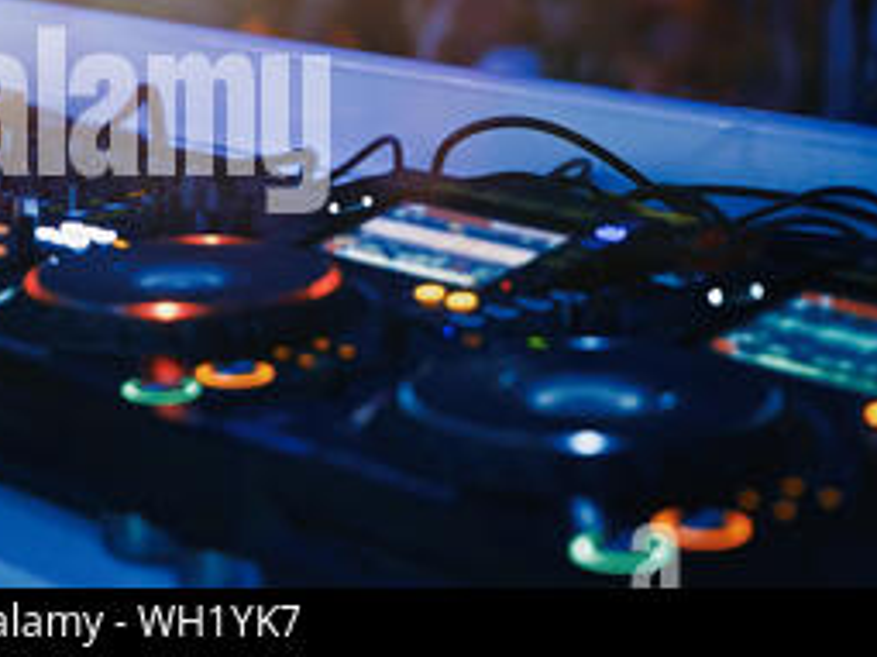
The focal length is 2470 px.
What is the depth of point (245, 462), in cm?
129.6
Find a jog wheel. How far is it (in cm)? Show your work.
Position in the image: (589, 421)
Opposite edges: (383, 417), (792, 428)
Span in the image = √((792 - 383)² + (428 - 417)²) = 409 px
True span ≈ 20.6 cm
Distance from the camera = focal length × true span / span in the image = 2470 × 20.6 / 409 = 124.4 cm
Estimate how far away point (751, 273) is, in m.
1.51
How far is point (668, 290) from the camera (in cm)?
149.5
